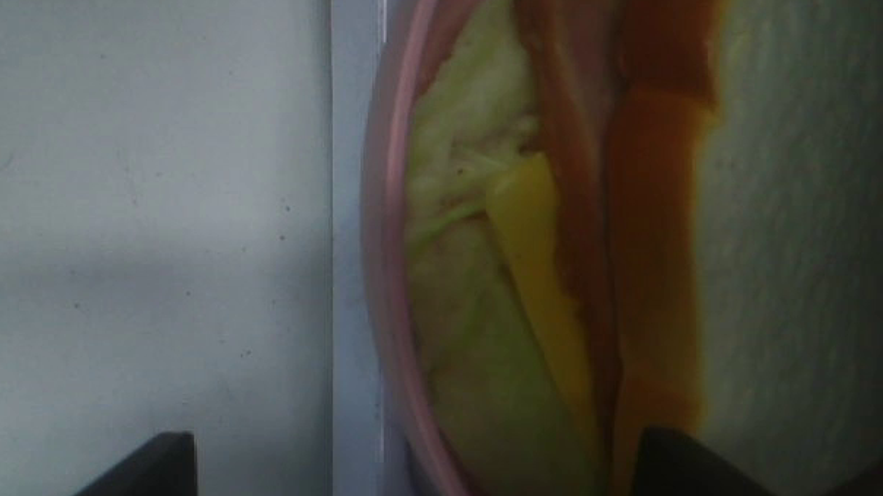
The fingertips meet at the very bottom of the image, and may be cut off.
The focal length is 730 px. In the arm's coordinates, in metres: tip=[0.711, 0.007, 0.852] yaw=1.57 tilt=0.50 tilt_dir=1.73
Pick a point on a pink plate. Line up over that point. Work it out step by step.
Pink plate: pixel (447, 15)
Where the gripper would land: (239, 314)
Gap right in the image ≈ 0.033 m
Gap up in the image ≈ 0.077 m
Image right, in the arm's axes = (cos(yaw), sin(yaw)) = (cos(1.57), sin(1.57)) = (0.001, 1.000)
Image up, in the arm's axes = (-sin(yaw), cos(yaw)) = (-1.000, 0.001)
Move = gap right × image right + gap up × image up = 0.033 × (0.001, 1.000) + 0.077 × (-1.000, 0.001) = (-0.077, 0.033) m
New position = tip + move = (0.711, 0.007) + (-0.077, 0.033) = (0.634, 0.040) m
Length of the move = √((-0.077)² + 0.033²) = 0.084 m
Lined up to begin with (within 0.02 m)? 0.084 ≥ 0.02, so no
